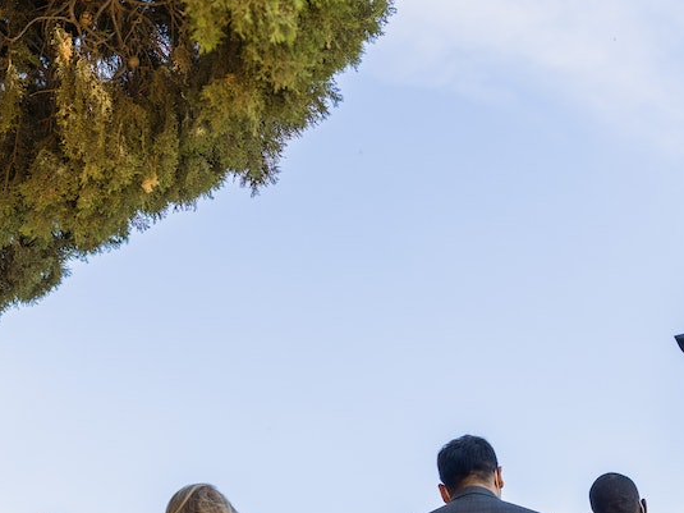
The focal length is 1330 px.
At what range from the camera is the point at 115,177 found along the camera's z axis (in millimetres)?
4831

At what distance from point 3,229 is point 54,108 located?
1.63 feet

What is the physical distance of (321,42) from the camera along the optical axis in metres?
4.43

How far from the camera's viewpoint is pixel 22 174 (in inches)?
195

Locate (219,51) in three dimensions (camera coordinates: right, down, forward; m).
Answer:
(-0.42, -0.70, 4.62)

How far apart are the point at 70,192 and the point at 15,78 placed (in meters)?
0.45

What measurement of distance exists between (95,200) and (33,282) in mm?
967

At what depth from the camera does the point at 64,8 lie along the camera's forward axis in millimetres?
4936

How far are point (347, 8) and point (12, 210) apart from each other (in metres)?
1.52

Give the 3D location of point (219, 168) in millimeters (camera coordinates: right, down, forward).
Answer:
(-473, -339, 5182)

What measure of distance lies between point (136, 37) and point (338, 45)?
80 centimetres

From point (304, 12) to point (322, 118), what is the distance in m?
0.74

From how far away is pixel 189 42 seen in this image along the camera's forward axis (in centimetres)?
481

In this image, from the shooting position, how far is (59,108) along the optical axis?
480 cm

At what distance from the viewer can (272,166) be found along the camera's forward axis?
530 cm

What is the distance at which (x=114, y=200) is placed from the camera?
5.00 m

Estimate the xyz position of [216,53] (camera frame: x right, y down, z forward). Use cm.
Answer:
(-43, -70, 463)

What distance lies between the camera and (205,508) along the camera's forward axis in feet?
17.7
